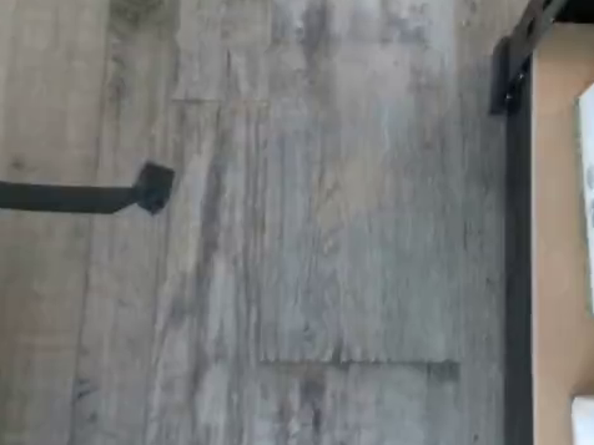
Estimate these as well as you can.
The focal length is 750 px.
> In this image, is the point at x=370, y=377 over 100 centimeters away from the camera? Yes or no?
no
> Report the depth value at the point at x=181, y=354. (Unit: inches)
approx. 19 inches
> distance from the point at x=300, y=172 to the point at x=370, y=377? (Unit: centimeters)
approx. 14 centimeters
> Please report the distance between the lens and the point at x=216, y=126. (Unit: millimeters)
approx. 524 millimeters
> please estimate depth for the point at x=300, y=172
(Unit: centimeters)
approx. 51 centimeters
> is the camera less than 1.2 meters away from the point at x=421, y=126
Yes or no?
yes
